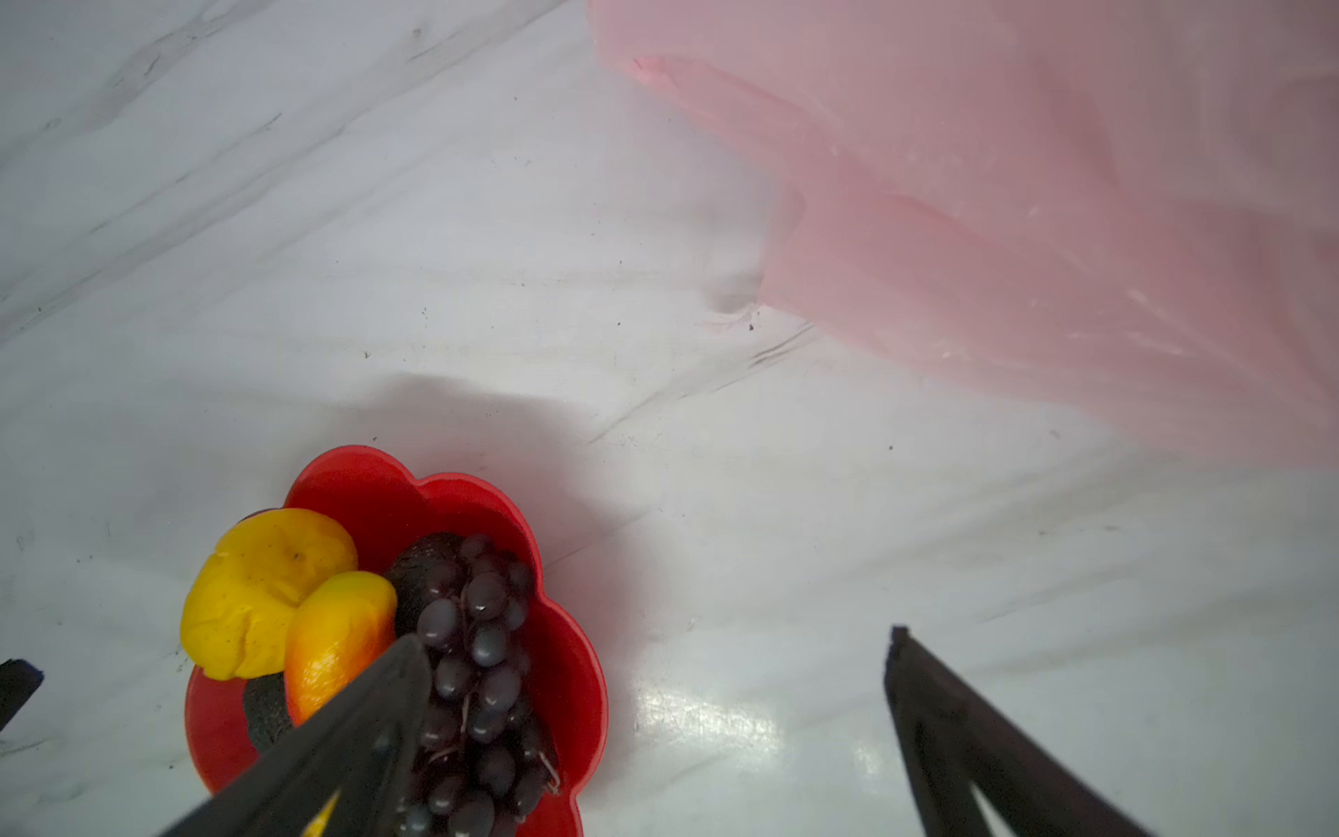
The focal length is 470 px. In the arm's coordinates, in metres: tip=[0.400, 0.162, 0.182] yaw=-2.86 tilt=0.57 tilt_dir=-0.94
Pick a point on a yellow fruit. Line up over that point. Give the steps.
Yellow fruit: pixel (286, 547)
Spot straight below the gripper: (713, 515)
Error right in the picture: about -0.208 m
Error up in the picture: about -0.011 m
Picture right, in the arm's axes = (cos(yaw), sin(yaw)) = (cos(-2.86), sin(-2.86)) = (-0.961, -0.278)
Picture up, in the arm's axes = (-sin(yaw), cos(yaw)) = (0.278, -0.961)
Move = error right * picture right + error up * picture up = -0.208 * (-0.961, -0.278) + (-0.011) * (0.278, -0.961) = (0.197, 0.068) m
New position = tip + move = (0.400, 0.162) + (0.197, 0.068) = (0.597, 0.230) m
Distance to move = sqrt(0.197^2 + 0.068^2) = 0.208 m
Already lined up (within 0.02 m)? 0.208 >= 0.02, so no
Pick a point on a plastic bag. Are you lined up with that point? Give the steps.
Plastic bag: pixel (1062, 176)
Spot straight below the gripper: (713, 515)
Error right in the picture: about 0.173 m
Error up in the picture: about 0.158 m
Picture right, in the arm's axes = (cos(yaw), sin(yaw)) = (cos(-2.86), sin(-2.86)) = (-0.961, -0.278)
Picture up, in the arm's axes = (-sin(yaw), cos(yaw)) = (0.278, -0.961)
Move = error right * picture right + error up * picture up = 0.173 * (-0.961, -0.278) + 0.158 * (0.278, -0.961) = (-0.122, -0.200) m
New position = tip + move = (0.400, 0.162) + (-0.122, -0.200) = (0.278, -0.038) m
Distance to move = sqrt((-0.122)^2 + (-0.200)^2) = 0.234 m
Lined up (within 0.02 m)? 0.234 >= 0.02, so no
